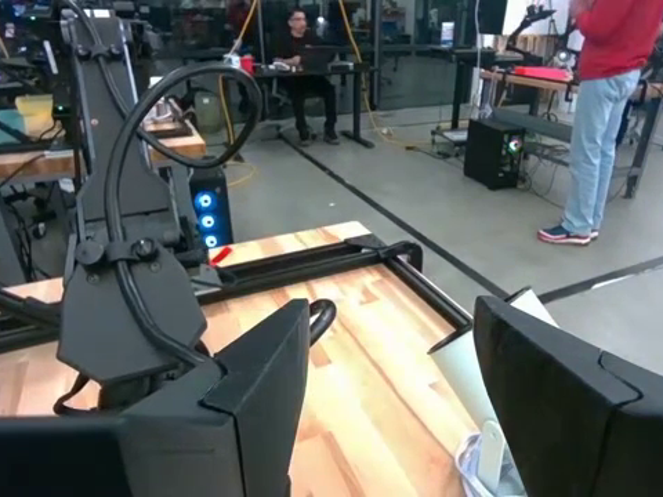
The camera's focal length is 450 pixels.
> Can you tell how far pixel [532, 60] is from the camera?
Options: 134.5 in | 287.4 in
134.5 in
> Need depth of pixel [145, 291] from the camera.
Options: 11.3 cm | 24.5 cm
24.5 cm
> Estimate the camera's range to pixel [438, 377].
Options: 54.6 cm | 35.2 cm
54.6 cm
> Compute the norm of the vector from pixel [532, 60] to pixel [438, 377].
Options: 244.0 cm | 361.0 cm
361.0 cm
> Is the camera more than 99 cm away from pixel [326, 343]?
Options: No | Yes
No
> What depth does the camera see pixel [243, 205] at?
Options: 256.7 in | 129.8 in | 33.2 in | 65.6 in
129.8 in
